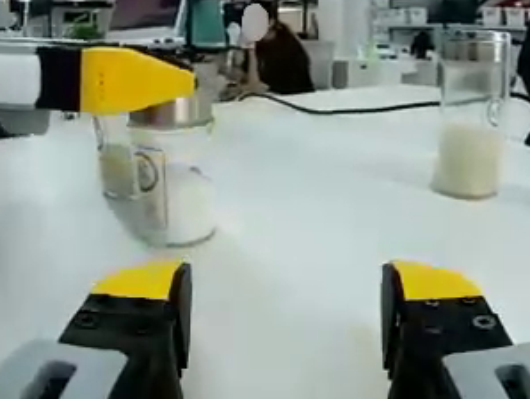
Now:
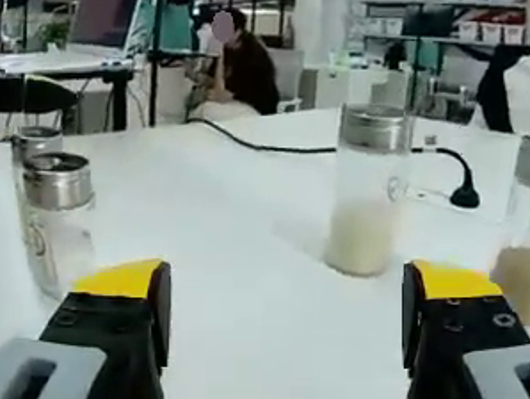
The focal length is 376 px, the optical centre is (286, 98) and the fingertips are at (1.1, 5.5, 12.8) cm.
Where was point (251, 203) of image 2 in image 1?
[340, 153]
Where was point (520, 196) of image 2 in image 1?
out of view
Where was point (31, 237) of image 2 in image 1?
[133, 173]
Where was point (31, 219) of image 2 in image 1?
[137, 149]
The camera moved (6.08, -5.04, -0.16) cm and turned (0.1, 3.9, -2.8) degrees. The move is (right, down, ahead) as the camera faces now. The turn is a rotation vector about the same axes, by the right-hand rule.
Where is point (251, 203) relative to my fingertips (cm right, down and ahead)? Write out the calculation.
In image 1: (340, 153)
Lens distortion: small
Without the rotation = (340, 153) rotated by (-0.1, -3.9, 2.8) degrees = (311, 155)
Parallax in x = 311 - 251 = 60 px
Pixels from centre = 311 - 286 = 25 px
Depth = (focal length * move right - pixels from centre * move ahead) / parallax = (376 * 6.08 - 25 * (-0.16)) / 60 = (2286.08 - (-4)) / 60 = 2290.08 / 60 = 38.2 cm
Right of the camera: about -3.6 cm
Down from the camera: about 11.1 cm
From the fingertips = (right, down, depth) - fingertips = (-3.6, 11.1, 38.2) - (1.1, 5.5, 12.8) = (-4.7, 5.6, 25.4) cm
Would the fingertips close on that exact spot? no
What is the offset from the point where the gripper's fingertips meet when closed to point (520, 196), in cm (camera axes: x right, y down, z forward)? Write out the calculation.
In image 1: out of view, so can't triangulate
Estimated depth: about 18.6 cm
Right of the camera: about 13.9 cm
Down from the camera: about 5.9 cm
From the fingertips = (right, down, depth) - fingertips = (13.9, 5.9, 18.6) - (1.1, 5.5, 12.8) = (12.8, 0.4, 5.8) cm
Would the fingertips close on that exact spot? no
